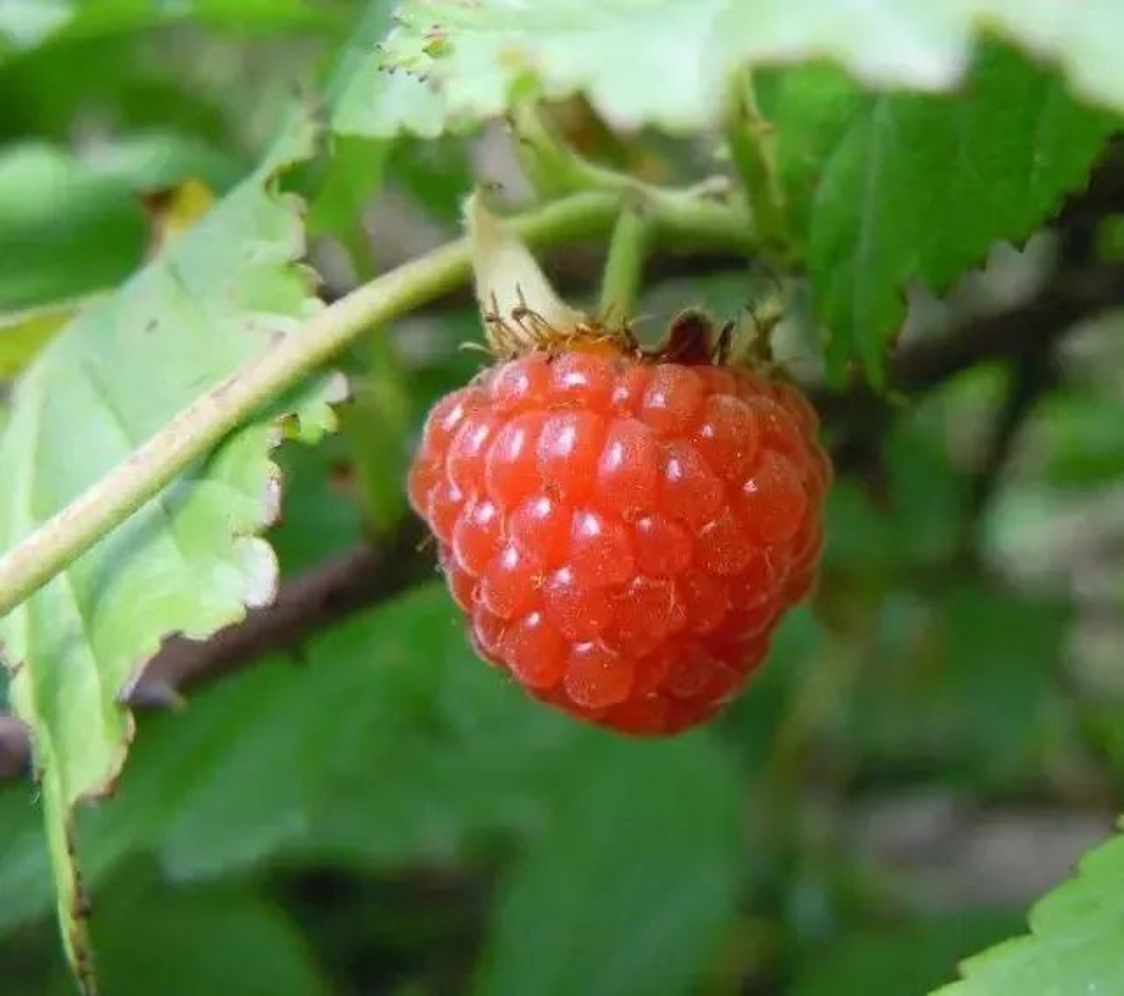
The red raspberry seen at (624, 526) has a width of 1.7 cm.
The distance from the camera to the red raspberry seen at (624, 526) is 10.3 cm.
